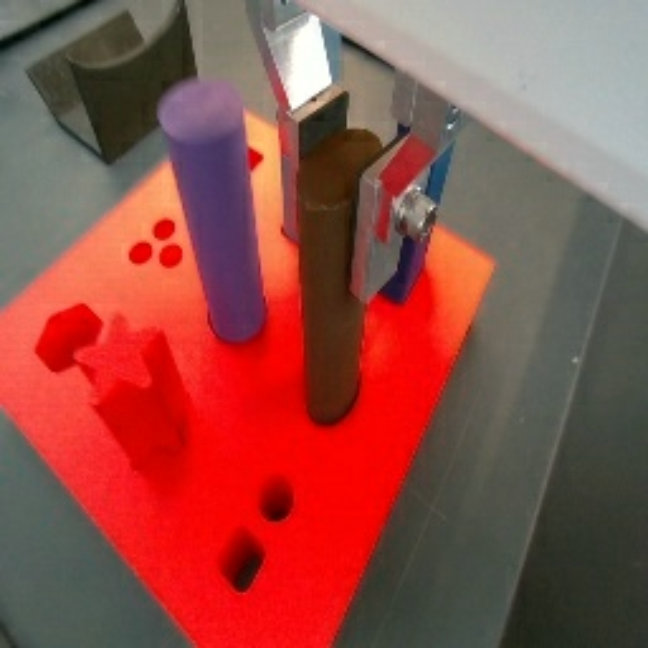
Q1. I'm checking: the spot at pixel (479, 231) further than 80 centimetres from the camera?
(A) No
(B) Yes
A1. (A)

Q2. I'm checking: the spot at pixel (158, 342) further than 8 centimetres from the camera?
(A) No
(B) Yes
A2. (B)

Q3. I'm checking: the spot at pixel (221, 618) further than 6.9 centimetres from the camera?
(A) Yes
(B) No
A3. (A)

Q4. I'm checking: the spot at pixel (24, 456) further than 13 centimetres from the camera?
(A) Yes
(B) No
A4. (A)

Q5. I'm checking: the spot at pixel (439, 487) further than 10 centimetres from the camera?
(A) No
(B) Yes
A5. (B)

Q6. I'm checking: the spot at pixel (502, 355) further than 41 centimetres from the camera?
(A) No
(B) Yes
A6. (A)

